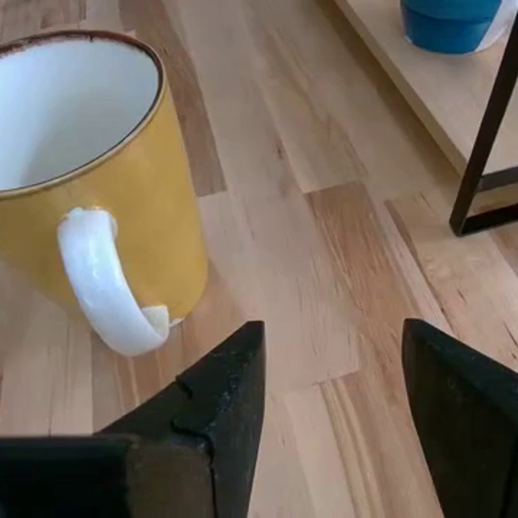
With pixel x increasing to the right, is the blue mug at (452, 26)'s x-coordinate minus the image centre's x positive or negative? positive
Is pulling the handle at (133, 325) to the right in the photo a way to move it away from the blue mug at (452, 26)? no
If a lamp at the camera lit two equally pale objects, which would get more light, the handle at (133, 325) or the blue mug at (452, 26)? the handle
To guard the handle at (133, 325) against a sideways collision with the yellow-dotted mug at (41, 137), on which side of the handle at (133, 325) should a bumper go, right or left? left
